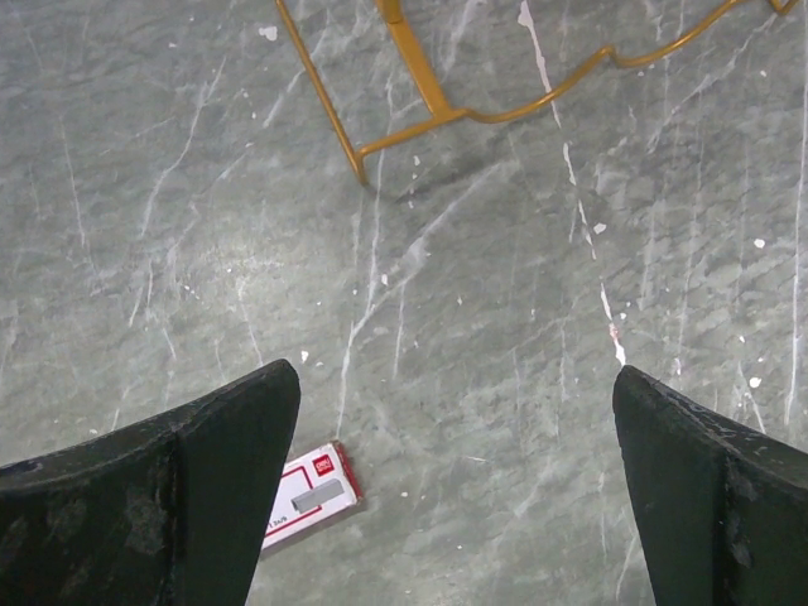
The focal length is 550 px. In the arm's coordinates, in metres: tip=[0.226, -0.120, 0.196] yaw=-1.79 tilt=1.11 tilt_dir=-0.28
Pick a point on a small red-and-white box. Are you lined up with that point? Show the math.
Small red-and-white box: pixel (320, 493)
Where the gripper would land if lowered vertically: (433, 401)
Gap right in the image ≈ -0.061 m
Gap up in the image ≈ -0.052 m
Image right, in the arm's axes = (cos(yaw), sin(yaw)) = (cos(-1.79), sin(-1.79)) = (-0.217, -0.976)
Image up, in the arm's axes = (-sin(yaw), cos(yaw)) = (0.976, -0.217)
Move = gap right * image right + gap up * image up = -0.061 * (-0.217, -0.976) + (-0.052) * (0.976, -0.217) = (-0.038, 0.071) m
Target = tip + move = (0.226, -0.120) + (-0.038, 0.071) = (0.188, -0.049) m
Length of the move = sqrt((-0.038)^2 + 0.071^2) = 0.081 m
Lined up (within 0.02 m)? 0.081 >= 0.02, so no
